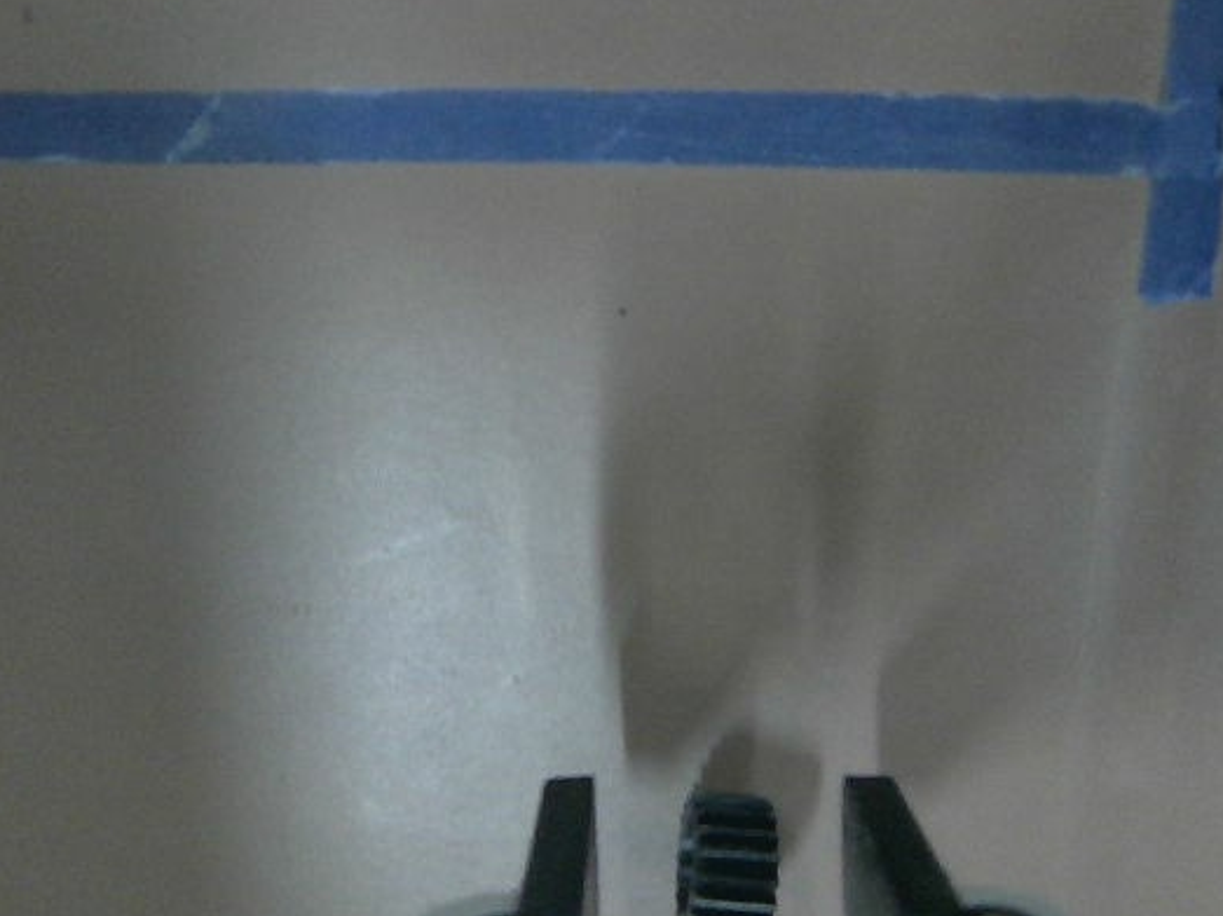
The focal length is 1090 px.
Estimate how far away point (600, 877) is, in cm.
17.9
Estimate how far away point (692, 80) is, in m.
0.152
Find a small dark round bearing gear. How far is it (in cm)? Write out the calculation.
Location: (729, 830)
Edges: (677, 865), (775, 873)
Apparent span = √((775 - 677)² + (873 - 865)²) = 98 px
True span ≈ 1.5 cm
Depth = focal length · true span / apparent span = 1090 · 1.5 / 98 = 16.7 cm
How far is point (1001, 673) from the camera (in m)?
0.165
